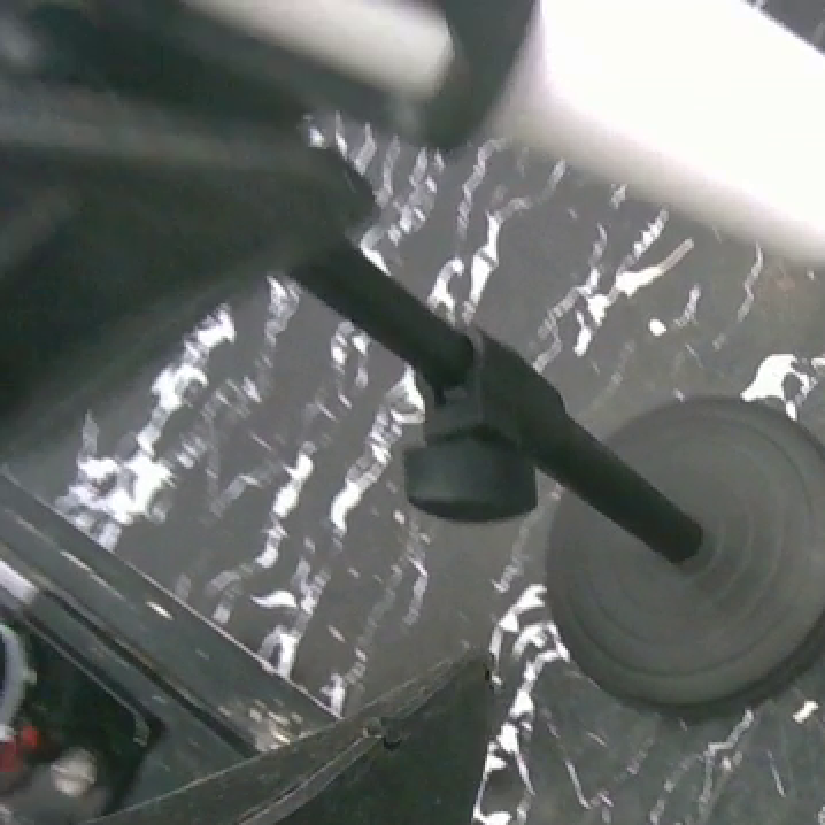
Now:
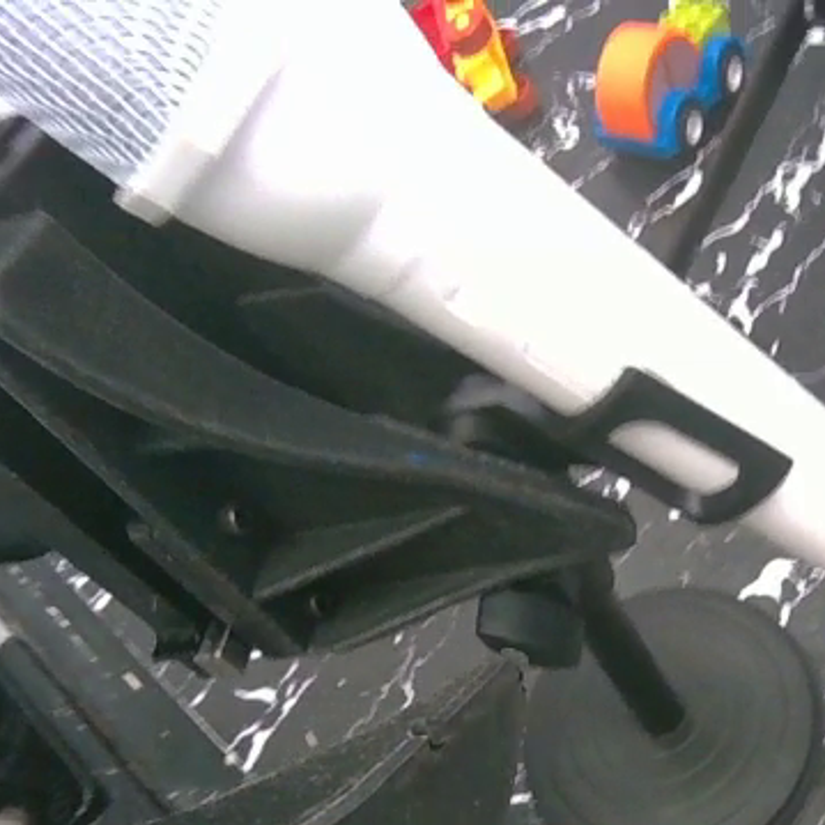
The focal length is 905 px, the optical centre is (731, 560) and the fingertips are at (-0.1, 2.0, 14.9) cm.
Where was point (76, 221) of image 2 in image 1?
out of view
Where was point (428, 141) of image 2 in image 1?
out of view
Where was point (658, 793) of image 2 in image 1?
[691, 621]
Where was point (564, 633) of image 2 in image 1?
[511, 479]
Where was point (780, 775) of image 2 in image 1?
[815, 582]
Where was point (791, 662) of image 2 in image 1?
[810, 460]
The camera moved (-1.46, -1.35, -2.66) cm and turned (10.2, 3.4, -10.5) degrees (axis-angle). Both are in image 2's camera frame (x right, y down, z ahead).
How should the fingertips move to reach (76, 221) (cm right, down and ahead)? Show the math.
In image 1: out of view, so can't triangulate
Depth by eye ≈ 15.6 cm
Right of the camera ≈ -11.5 cm
Down from the camera ≈ -5.9 cm
Offset = (right, down, depth) - fingertips = (-11.5, -5.9, 15.6) - (-0.1, 2.0, 14.9) = (-11.4, -7.9, 0.7) cm
Would closing now pinch that exact spot? no
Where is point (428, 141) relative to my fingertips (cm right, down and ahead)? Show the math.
In image 1: out of view, so can't triangulate
Depth by eye ≈ 13.1 cm
Right of the camera = (x - centre x) * depth / focal length = (428 - 731) * 13.1 / 905 = -4.4 cm
Down from the camera = (y - centre y) * depth / focal length = (141 - 560) * 13.1 / 905 = -6.1 cm
Offset = (right, down, depth) - fingertips = (-4.4, -6.1, 13.1) - (-0.1, 2.0, 14.9) = (-4.3, -8.1, -1.8) cm
Would closing now pinch that exact spot? no
